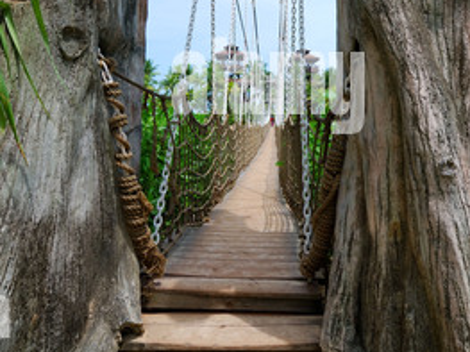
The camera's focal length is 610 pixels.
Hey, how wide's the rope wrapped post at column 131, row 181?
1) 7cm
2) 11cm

2

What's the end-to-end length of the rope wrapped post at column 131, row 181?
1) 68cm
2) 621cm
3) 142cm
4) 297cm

3

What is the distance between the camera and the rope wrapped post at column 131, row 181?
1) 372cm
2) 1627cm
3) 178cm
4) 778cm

1

